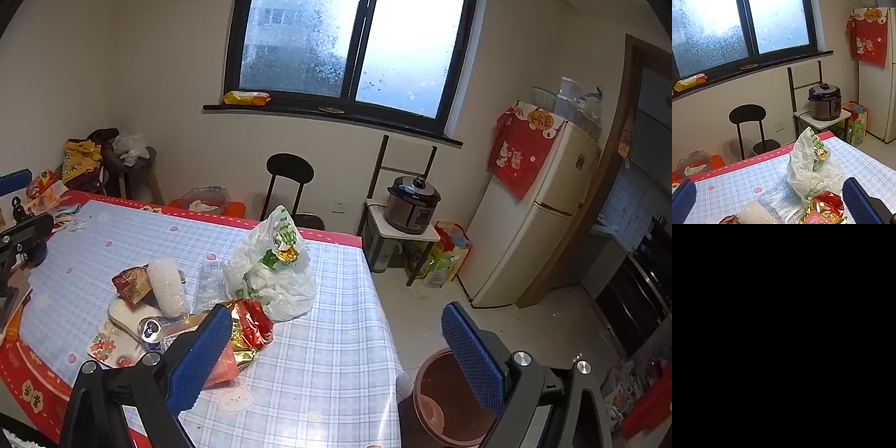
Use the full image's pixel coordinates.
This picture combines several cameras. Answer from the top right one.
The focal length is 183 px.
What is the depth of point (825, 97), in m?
1.36
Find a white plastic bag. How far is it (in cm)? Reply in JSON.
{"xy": [810, 174], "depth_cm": 46.9}
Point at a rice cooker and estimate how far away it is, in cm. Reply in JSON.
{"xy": [824, 102], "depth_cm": 137.9}
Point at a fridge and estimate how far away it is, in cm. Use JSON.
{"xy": [888, 70], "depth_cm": 134.8}
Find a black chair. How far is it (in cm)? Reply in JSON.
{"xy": [747, 114], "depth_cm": 118.3}
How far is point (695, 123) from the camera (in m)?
1.36
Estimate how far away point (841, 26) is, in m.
1.57
